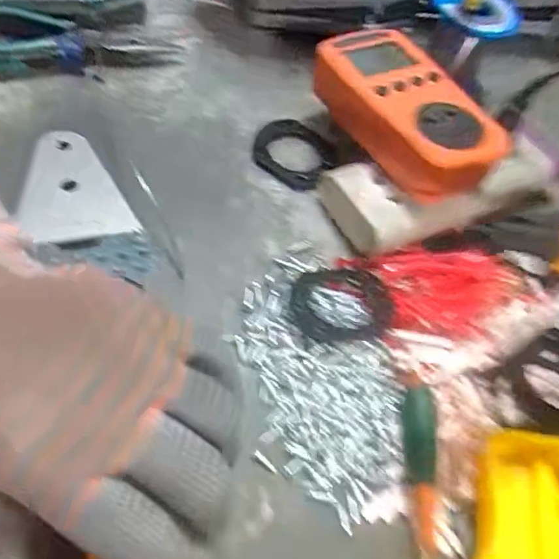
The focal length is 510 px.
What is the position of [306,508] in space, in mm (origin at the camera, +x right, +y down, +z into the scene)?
(13, 110, 241)

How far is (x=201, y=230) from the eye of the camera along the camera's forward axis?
31.3 centimetres

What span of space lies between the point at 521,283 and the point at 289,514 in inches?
7.83

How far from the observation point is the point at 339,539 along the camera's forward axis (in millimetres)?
237

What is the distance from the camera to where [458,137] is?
0.306 m

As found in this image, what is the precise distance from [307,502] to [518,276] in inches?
7.53

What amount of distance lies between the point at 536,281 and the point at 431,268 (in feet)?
0.244

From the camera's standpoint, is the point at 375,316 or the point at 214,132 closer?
the point at 375,316

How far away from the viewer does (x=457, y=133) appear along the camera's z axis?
1.008 feet

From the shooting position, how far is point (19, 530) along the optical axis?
15.9 centimetres

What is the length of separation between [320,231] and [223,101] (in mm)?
124

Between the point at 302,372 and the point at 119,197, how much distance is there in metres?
0.141

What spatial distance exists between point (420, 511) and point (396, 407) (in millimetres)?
51

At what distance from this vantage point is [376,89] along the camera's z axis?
12.45 inches

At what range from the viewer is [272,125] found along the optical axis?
364 millimetres

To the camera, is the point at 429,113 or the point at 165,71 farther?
the point at 165,71

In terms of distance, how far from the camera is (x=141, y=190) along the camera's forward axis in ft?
0.961

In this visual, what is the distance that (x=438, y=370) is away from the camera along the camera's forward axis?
0.268 m

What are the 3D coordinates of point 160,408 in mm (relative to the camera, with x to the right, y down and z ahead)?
(-37, 40, 155)

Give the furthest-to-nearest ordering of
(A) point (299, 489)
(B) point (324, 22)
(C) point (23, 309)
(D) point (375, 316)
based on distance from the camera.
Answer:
(B) point (324, 22) → (D) point (375, 316) → (A) point (299, 489) → (C) point (23, 309)

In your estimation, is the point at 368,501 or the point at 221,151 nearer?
the point at 368,501

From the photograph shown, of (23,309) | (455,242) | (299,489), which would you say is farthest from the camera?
(455,242)

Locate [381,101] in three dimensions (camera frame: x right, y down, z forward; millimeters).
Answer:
(61, -107, 314)
